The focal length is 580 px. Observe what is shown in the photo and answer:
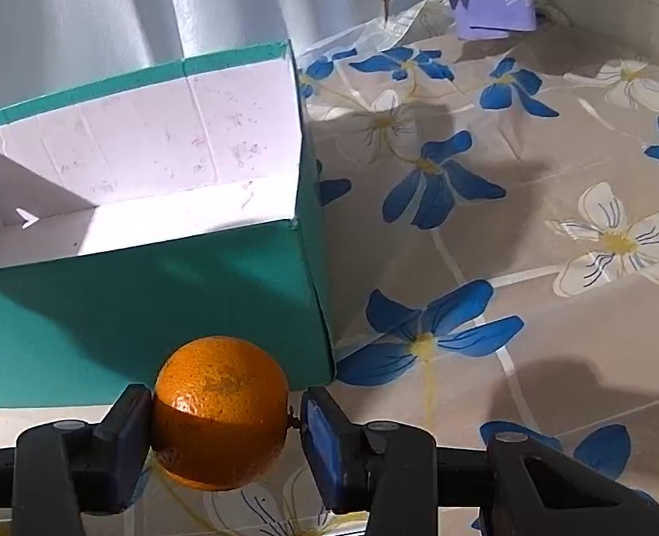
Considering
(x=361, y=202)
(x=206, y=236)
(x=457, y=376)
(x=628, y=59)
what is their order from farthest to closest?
(x=628, y=59) → (x=361, y=202) → (x=457, y=376) → (x=206, y=236)

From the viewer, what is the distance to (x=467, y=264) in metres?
0.352

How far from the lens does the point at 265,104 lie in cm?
41.1

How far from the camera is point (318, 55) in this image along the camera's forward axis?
61.8 centimetres

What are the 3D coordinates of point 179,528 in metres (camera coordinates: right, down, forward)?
(-0.067, 0.123, 0.250)

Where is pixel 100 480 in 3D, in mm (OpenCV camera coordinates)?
(-37, 36, 88)

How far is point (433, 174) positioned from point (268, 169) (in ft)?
0.415

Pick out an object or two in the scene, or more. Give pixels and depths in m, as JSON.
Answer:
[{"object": "flowered tablecloth", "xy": [489, 219], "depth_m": 0.379}]

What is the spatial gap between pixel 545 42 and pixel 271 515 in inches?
21.15

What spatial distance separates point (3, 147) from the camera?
414mm

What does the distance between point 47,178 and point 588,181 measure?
1.389 ft

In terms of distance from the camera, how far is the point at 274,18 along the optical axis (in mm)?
583

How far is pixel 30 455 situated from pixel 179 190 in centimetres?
39.6

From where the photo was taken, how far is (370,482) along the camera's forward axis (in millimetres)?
93

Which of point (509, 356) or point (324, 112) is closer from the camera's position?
point (509, 356)

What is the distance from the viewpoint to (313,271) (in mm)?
257

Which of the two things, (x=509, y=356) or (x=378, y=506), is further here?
(x=509, y=356)

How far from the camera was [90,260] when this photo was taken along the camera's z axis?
231 mm
